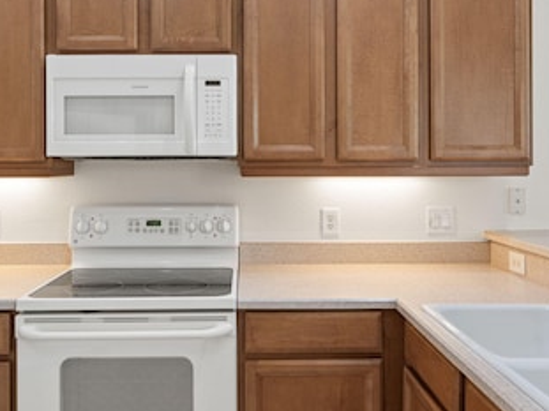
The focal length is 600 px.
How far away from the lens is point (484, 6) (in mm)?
2283

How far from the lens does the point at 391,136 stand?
2315 millimetres

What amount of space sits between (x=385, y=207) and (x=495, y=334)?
853mm

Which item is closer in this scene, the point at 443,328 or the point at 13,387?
the point at 443,328

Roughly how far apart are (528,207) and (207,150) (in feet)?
4.82

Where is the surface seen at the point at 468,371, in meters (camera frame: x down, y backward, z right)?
(0.37, -1.41, 0.43)

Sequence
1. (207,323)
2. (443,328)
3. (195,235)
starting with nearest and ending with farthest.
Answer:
(443,328) < (207,323) < (195,235)

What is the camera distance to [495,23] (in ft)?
7.51

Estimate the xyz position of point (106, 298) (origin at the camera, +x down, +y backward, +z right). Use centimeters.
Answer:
(30, -198, -55)

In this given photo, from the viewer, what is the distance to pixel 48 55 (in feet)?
7.31

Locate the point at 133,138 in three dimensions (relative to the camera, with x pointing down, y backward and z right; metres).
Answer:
(-0.26, -2.25, -0.54)

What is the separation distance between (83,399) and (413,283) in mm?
1222

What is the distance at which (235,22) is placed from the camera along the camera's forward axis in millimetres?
2269

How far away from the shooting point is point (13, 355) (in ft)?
6.53

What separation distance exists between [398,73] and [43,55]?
53.2 inches

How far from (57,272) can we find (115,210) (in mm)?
348

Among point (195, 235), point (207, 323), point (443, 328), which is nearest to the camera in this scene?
point (443, 328)

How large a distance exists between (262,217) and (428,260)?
0.74 meters

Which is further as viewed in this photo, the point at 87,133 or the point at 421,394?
the point at 87,133

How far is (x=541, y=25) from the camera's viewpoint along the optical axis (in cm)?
268

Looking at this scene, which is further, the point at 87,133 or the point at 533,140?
the point at 533,140

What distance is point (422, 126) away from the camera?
234 centimetres

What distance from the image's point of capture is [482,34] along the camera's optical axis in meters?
2.29
